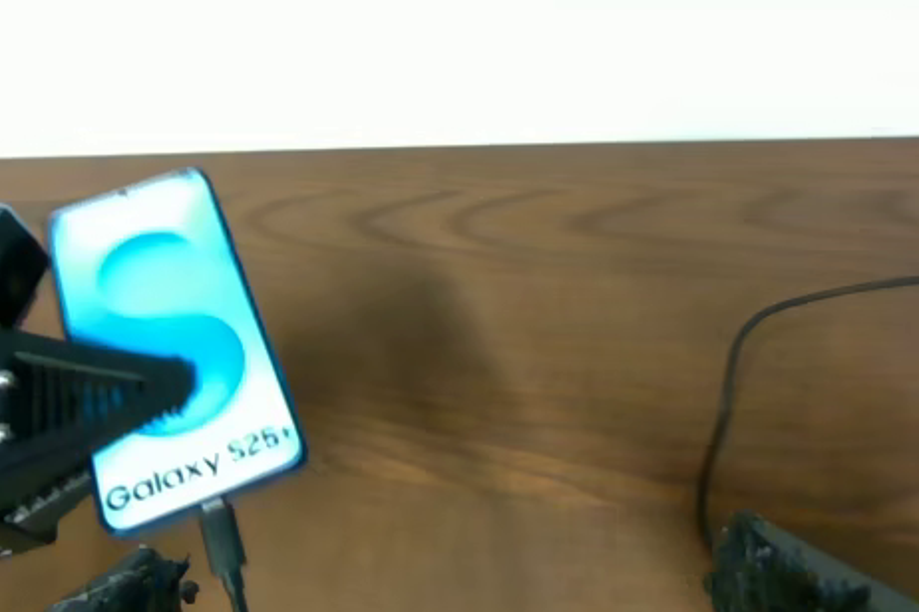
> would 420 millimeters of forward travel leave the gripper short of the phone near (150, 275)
no
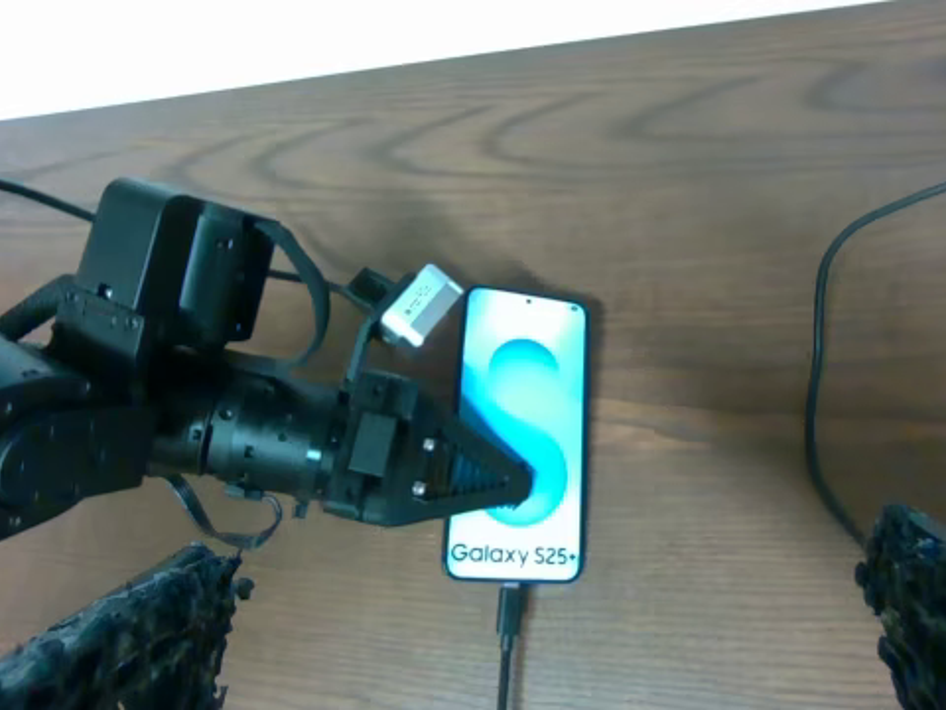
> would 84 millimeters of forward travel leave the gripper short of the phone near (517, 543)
yes
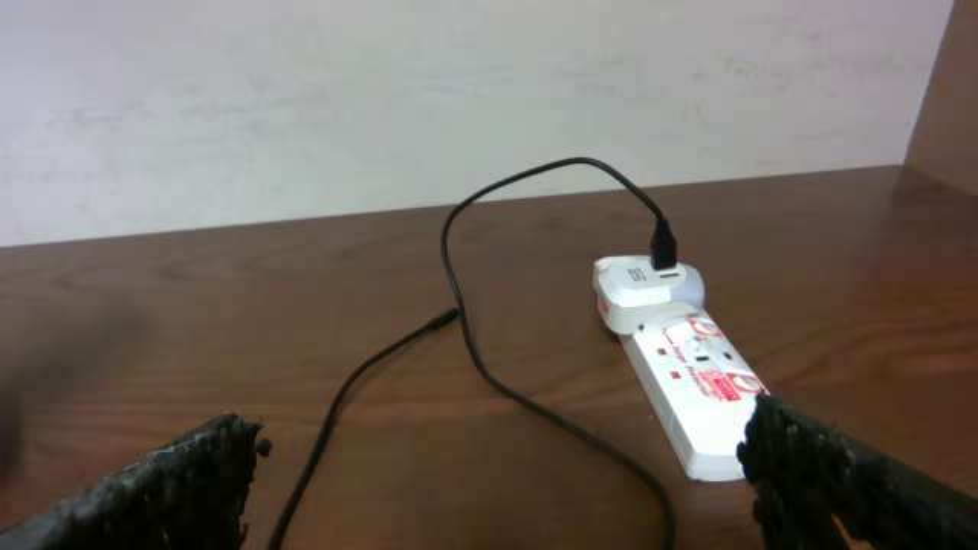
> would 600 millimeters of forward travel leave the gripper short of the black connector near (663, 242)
no
